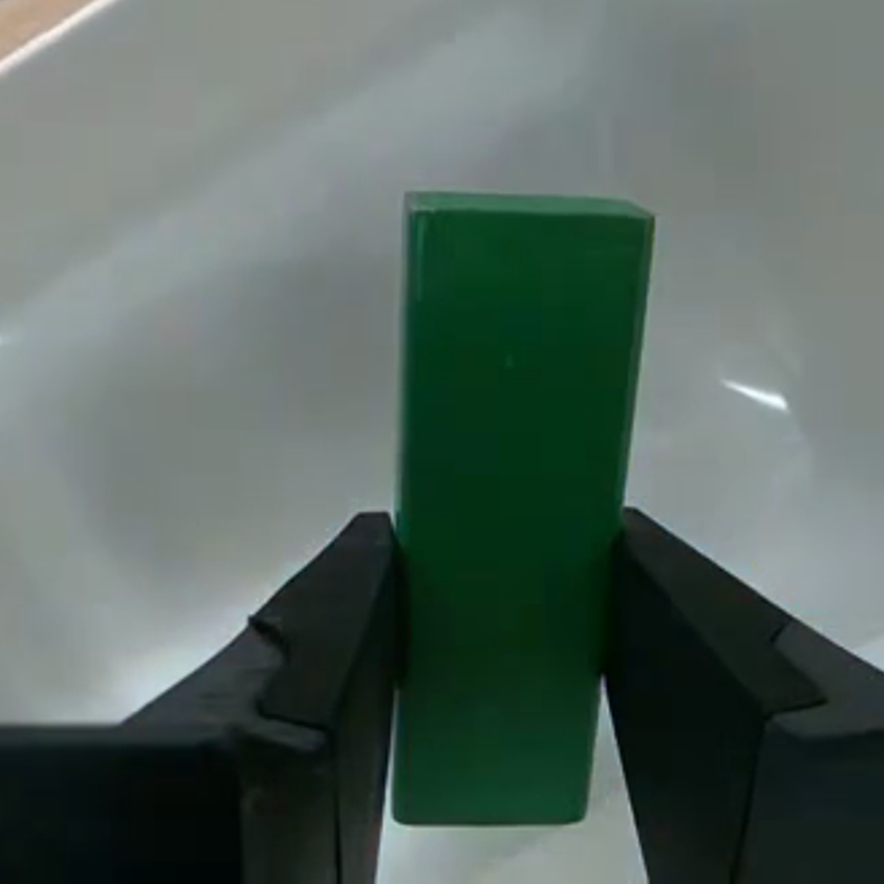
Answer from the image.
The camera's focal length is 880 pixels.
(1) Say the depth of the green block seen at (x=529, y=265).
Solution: 8.5 cm
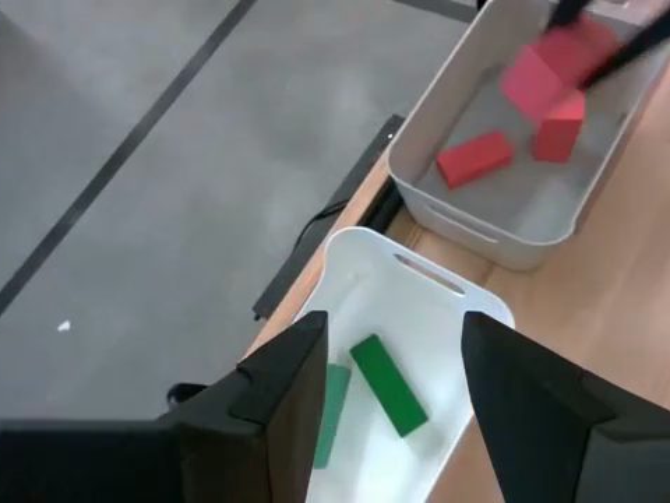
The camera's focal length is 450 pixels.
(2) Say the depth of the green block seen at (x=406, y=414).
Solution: 32.4 cm
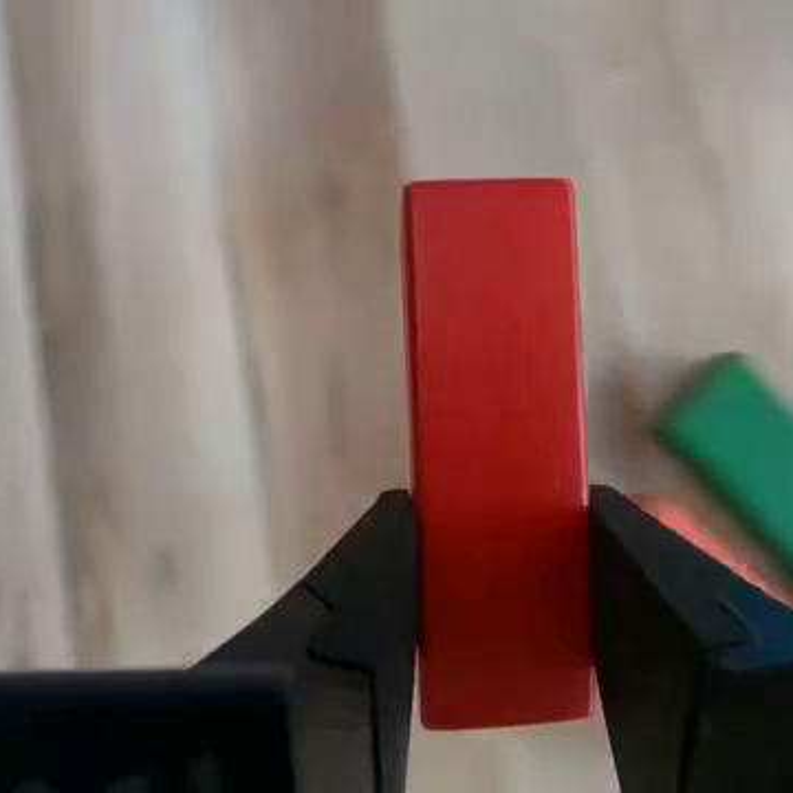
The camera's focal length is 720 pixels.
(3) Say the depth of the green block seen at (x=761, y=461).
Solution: 15.4 cm
